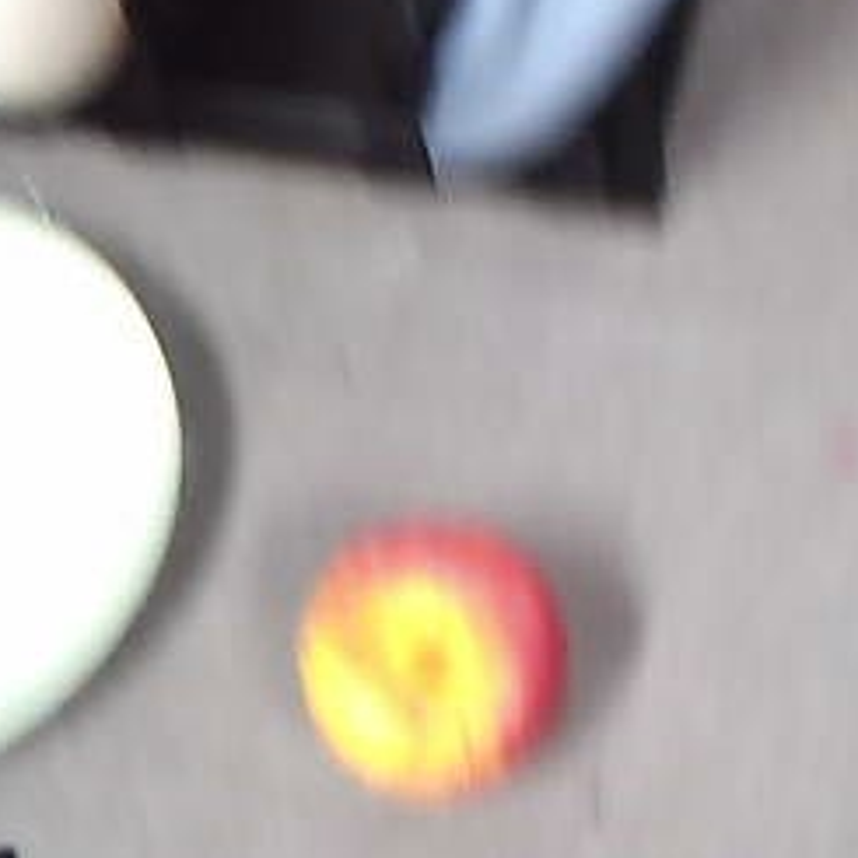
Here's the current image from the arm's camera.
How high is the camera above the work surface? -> The camera is at 431 mm.
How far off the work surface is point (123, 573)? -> It's 17 mm up.
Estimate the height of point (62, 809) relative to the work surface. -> Its height is 0 mm.
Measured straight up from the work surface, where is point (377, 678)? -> It's 60 mm up.
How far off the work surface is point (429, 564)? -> It's 62 mm up.
